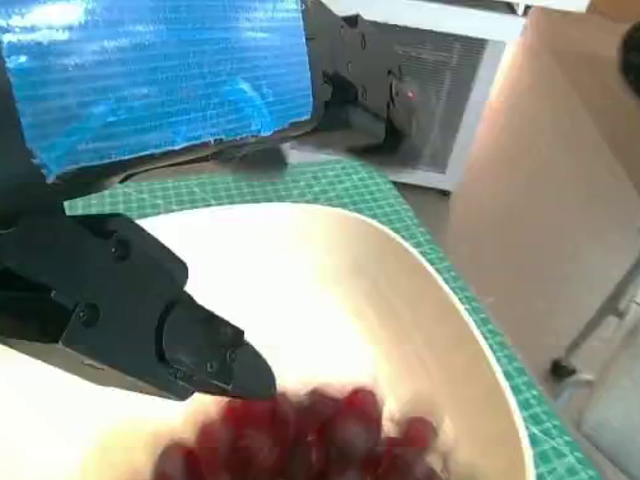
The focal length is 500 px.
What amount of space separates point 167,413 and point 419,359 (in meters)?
0.140

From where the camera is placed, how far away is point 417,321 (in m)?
0.291

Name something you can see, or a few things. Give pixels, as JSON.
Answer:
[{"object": "red grapes", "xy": [297, 458]}]

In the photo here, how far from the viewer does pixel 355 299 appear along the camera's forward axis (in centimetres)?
31.9

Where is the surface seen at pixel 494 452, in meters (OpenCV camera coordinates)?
(0.080, 0.097, 0.230)

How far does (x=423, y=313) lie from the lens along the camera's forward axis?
28.9 cm

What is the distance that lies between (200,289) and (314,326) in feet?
0.246

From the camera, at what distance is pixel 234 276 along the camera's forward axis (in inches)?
12.54

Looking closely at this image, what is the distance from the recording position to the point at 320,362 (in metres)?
0.295

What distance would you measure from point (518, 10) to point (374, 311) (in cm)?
97.7

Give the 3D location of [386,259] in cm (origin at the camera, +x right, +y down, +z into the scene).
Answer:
(4.0, 1.2, 30.5)

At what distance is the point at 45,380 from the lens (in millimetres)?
236

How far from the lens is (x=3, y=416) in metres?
0.209

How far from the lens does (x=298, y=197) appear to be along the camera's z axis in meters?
0.434

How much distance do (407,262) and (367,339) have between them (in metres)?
0.054
